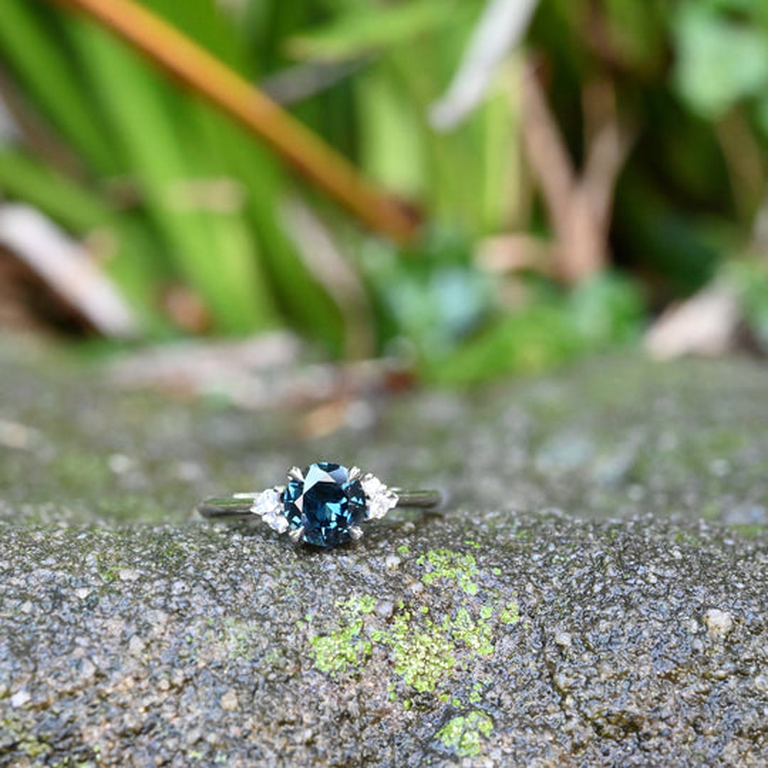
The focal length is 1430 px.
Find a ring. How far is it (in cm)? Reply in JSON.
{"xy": [319, 504], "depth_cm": 11.6}
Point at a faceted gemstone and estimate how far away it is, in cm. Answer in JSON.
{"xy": [324, 504], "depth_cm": 11.6}
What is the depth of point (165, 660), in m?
0.107
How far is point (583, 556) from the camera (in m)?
0.118
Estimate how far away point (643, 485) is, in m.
0.153
